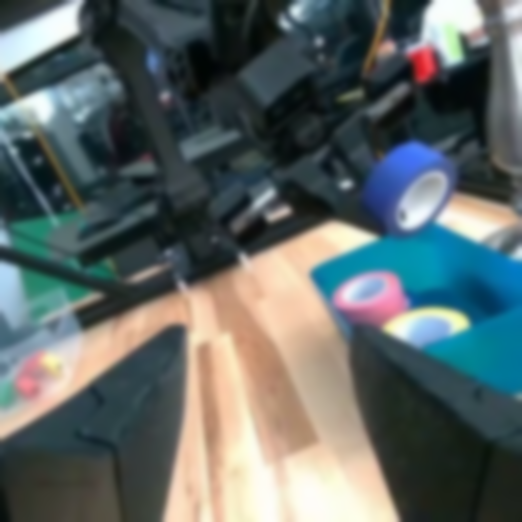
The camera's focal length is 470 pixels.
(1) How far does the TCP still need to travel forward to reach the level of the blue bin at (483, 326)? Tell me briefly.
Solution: Looks like 15.2 centimeters.
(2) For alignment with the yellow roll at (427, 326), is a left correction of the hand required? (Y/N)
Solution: N.
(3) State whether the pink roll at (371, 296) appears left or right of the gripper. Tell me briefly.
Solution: Right, no doubt.
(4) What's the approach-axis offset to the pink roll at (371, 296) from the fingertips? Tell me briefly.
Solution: About 23.1 centimeters, forward only.
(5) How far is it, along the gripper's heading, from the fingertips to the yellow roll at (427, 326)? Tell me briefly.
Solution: It's 20.2 centimeters.
